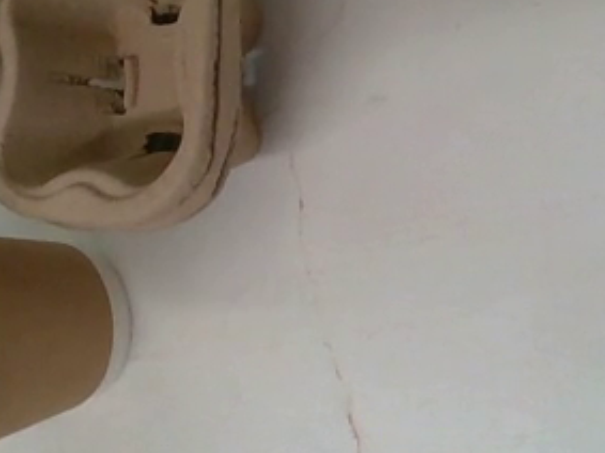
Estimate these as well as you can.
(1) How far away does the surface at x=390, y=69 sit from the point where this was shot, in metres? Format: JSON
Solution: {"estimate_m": 0.268}
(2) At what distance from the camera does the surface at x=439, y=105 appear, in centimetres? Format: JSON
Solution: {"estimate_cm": 25.8}
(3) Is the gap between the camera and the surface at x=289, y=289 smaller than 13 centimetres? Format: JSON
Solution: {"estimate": false}
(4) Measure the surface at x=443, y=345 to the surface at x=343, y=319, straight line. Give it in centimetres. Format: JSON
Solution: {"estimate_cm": 3.6}
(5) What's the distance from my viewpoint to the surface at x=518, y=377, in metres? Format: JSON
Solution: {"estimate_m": 0.247}
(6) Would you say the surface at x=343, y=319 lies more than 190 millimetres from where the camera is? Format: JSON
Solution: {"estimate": true}
